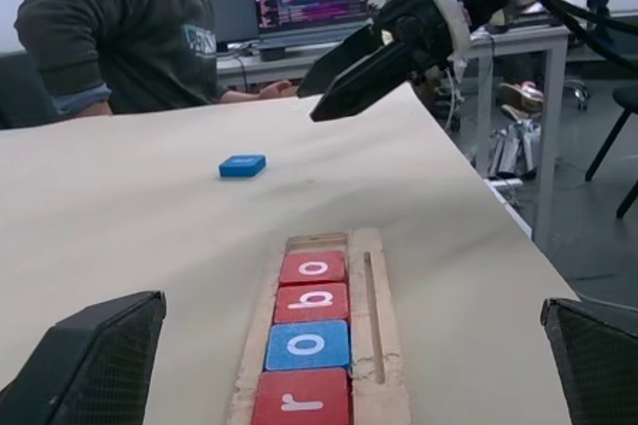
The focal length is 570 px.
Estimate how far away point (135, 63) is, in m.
1.064
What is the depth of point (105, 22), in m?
0.972
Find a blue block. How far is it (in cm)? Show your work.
Pixel: (300, 346)
Endpoints: (268, 347), (348, 345)
Size in the image = √((348 - 268)² + (347 - 345)²) = 80 px
Actual size ≈ 3.0 cm
Distance from the camera = focal length × actual size / size in the image = 570 × 3.0 / 80 = 21.4 cm
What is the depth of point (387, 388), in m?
0.191
